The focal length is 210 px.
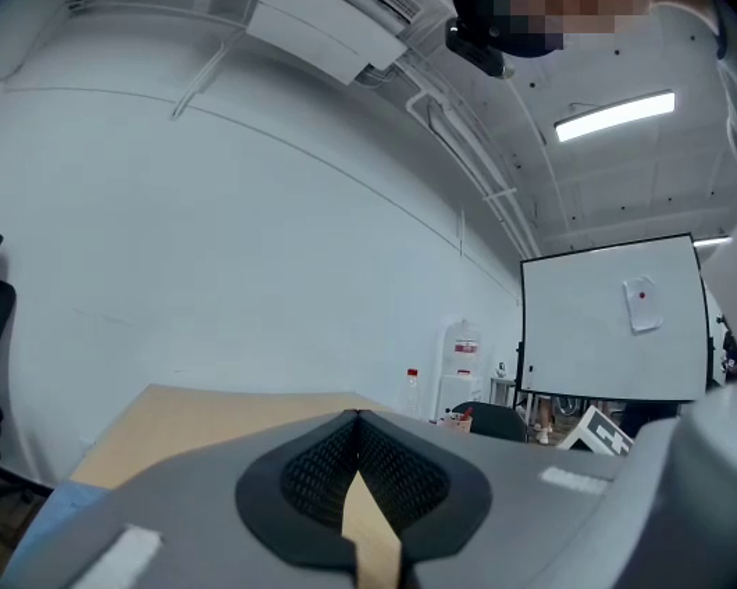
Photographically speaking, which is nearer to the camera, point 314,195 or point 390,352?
point 314,195

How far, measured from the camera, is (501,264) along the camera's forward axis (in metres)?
3.04

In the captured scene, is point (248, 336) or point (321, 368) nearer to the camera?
point (248, 336)

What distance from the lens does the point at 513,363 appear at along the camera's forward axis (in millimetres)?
3202

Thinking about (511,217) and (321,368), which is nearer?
(321,368)

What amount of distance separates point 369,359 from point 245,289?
0.79 m

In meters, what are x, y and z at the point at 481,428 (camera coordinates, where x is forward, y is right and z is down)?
(0.847, 0.567, 0.644)

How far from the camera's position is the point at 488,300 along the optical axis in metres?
2.52

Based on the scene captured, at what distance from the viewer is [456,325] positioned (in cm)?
174.5

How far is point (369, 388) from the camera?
1.19m

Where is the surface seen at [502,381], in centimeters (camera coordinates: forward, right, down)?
(239.8, 179.4, 111.5)

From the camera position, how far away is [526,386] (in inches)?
41.82

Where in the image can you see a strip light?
[615, 115]

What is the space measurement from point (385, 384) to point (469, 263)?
1.67 metres

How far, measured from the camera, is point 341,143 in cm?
126.7

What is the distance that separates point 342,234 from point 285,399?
91.7cm

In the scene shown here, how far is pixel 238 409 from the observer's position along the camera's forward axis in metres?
0.57

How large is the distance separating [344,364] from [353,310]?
31.0 centimetres
